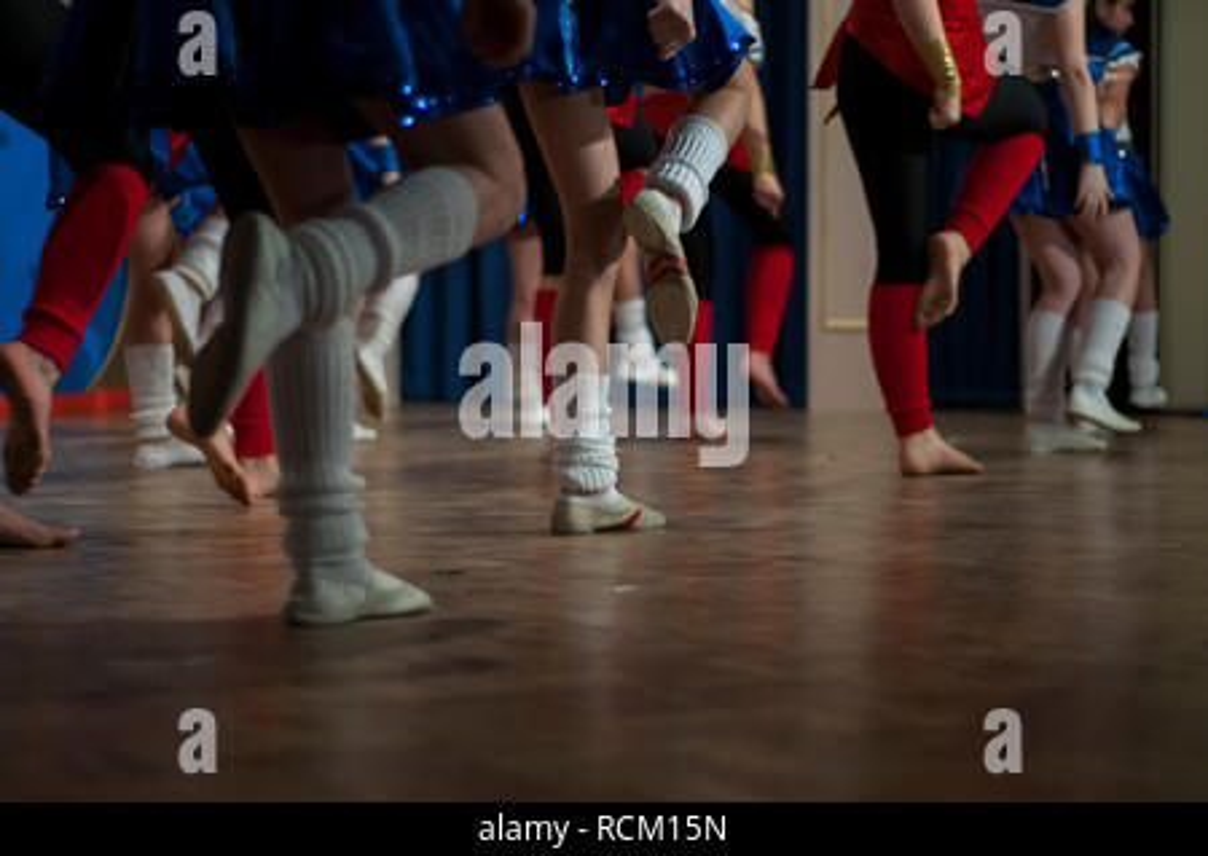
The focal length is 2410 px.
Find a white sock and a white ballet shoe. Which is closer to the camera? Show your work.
White sock: pixel (318, 454), depth ≈ 284.4 cm
White ballet shoe: pixel (245, 320), depth ≈ 254.5 cm
Comparison: 254.5 < 284.4
Answer: white ballet shoe
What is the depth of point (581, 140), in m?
3.59
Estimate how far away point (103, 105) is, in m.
3.52
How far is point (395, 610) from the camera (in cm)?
294.1
